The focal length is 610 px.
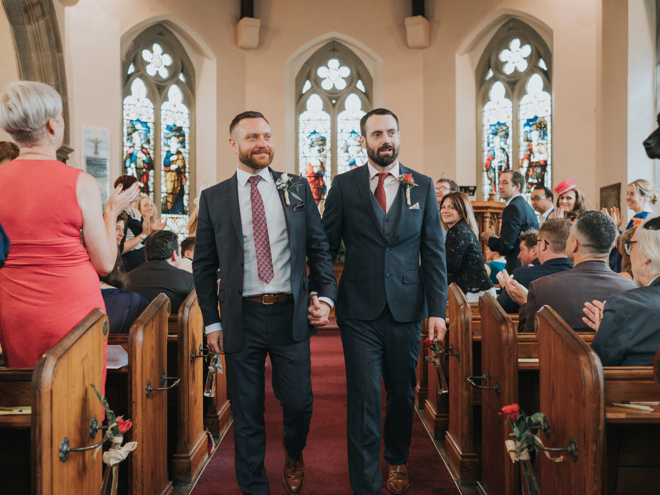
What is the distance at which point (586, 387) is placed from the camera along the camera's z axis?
1.69 m

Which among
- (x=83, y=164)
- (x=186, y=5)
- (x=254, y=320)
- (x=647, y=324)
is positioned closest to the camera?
(x=647, y=324)

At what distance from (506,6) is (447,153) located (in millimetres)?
2504

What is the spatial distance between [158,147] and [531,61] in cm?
653

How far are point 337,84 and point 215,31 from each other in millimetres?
2472

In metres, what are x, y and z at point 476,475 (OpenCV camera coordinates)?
(0.73, 1.14, 3.05)

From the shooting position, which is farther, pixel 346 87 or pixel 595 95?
pixel 346 87

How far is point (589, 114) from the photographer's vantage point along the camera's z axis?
30.1 ft

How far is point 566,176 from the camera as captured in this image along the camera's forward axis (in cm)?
924

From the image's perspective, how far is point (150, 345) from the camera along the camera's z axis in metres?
2.50

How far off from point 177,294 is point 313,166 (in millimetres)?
8317

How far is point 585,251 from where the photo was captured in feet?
8.80

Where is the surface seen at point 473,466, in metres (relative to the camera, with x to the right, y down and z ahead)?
(0.72, 1.09, 3.05)

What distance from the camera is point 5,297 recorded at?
195cm

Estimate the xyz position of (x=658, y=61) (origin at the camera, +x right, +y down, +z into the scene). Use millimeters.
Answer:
(4194, -2371, 7840)

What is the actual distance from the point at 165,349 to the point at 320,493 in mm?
1006

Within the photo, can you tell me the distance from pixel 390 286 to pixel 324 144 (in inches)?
360

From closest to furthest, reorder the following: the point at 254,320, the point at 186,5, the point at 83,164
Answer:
the point at 254,320 → the point at 83,164 → the point at 186,5

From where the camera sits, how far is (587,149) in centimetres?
915

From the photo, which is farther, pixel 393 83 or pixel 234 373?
pixel 393 83

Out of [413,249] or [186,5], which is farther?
[186,5]

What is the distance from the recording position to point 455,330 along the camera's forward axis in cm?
332

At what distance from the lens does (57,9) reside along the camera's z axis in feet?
24.9
